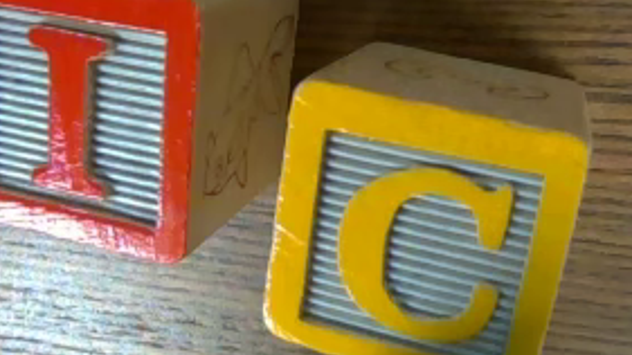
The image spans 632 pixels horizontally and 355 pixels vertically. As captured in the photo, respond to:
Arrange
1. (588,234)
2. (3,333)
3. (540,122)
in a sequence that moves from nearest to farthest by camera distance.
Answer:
(540,122)
(588,234)
(3,333)

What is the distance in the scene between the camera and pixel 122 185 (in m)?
0.083

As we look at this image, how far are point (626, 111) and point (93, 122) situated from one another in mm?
65

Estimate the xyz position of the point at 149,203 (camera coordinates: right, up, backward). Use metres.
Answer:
(-0.018, -0.003, -0.083)

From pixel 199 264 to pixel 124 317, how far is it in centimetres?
1.9

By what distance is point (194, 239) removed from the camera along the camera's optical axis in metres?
0.085

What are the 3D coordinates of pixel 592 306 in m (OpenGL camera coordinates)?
(0.039, -0.018, -0.101)

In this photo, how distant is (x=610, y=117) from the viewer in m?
0.093

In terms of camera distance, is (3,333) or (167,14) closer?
(167,14)

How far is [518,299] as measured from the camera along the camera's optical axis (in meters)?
0.073

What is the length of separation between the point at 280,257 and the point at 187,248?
11mm

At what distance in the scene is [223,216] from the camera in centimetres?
9.1

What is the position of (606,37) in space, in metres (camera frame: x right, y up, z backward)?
(0.037, 0.018, -0.090)

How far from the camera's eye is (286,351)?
0.120 metres

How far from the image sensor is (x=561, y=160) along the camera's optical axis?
68 millimetres

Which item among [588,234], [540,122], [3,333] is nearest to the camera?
[540,122]

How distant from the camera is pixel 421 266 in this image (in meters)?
0.075

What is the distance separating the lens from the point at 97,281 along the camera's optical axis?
12.8 centimetres

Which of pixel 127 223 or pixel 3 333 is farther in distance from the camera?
pixel 3 333

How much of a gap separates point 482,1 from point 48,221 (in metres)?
0.060

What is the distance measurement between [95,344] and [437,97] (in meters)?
0.086

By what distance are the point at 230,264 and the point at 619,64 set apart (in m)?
0.066

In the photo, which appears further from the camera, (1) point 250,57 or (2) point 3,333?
(2) point 3,333
